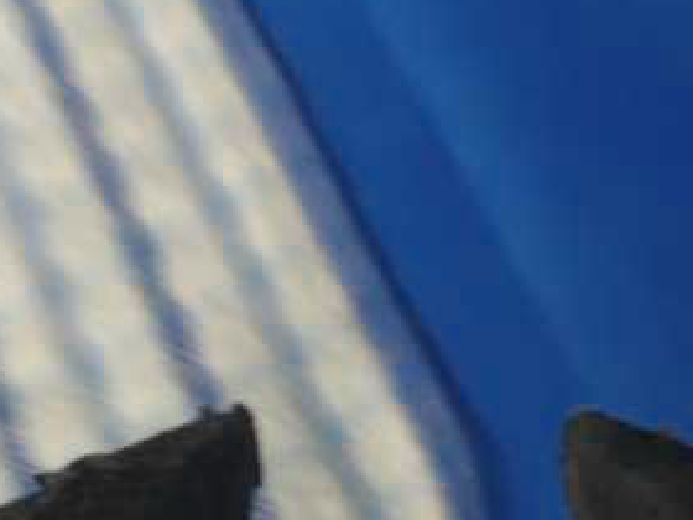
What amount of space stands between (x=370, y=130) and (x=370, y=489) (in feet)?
0.196

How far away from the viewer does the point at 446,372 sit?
9.45 inches

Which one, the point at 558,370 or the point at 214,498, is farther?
the point at 558,370

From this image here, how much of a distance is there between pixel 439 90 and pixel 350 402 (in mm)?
55

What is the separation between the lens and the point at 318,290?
24.7 centimetres

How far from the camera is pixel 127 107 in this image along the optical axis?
262 millimetres

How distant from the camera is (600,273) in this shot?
0.805ft

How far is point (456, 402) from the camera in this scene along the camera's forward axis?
0.780 ft

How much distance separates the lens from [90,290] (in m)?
0.248

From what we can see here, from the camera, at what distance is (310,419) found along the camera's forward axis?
0.779 ft

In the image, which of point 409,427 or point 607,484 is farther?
point 409,427

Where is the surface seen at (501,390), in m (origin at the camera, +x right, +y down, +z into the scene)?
(0.023, 0.019, 0.238)

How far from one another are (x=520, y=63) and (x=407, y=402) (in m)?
0.061

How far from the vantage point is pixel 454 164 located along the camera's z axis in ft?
0.836

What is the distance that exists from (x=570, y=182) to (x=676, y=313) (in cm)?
2.7

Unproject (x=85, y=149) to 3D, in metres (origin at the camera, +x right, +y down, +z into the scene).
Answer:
(-0.041, -0.017, 0.259)

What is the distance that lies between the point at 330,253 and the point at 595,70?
0.053 metres

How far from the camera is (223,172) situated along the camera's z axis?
0.256m

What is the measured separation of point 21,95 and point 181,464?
5.78 inches

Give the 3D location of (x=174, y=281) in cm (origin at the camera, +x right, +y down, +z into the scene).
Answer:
(-2.6, 0.3, 24.9)

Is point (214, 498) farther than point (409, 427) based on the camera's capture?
No
